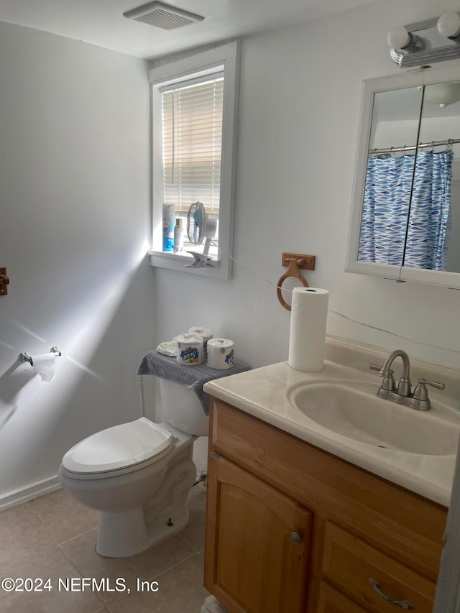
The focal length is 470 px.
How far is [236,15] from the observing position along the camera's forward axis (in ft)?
5.53

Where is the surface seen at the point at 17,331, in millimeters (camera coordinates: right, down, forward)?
(-958, 113, 2117)

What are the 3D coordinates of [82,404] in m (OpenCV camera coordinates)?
(-0.76, 0.50, 2.40)

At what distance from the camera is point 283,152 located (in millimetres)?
1828

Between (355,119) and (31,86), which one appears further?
(31,86)

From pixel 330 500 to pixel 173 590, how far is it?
972 mm

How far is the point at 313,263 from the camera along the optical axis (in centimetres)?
176

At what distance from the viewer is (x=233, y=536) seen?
1460 millimetres

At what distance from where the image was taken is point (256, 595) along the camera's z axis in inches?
55.0

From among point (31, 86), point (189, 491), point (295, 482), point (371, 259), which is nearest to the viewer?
point (295, 482)

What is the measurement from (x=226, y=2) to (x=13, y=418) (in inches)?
75.5

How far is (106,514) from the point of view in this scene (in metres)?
1.91

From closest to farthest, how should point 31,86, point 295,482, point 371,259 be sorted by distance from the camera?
1. point 295,482
2. point 371,259
3. point 31,86

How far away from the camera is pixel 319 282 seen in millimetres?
1760

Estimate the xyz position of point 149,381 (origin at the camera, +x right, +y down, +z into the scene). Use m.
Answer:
(-0.46, 0.42, 2.67)

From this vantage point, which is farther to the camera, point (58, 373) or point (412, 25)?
point (58, 373)

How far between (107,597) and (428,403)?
1345 mm

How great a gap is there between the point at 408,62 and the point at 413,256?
0.55 m

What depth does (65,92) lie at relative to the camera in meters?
2.09

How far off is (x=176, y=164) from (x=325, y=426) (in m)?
1.59

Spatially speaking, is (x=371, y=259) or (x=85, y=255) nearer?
(x=371, y=259)

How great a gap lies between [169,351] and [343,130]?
115 centimetres

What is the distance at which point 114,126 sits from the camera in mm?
2285
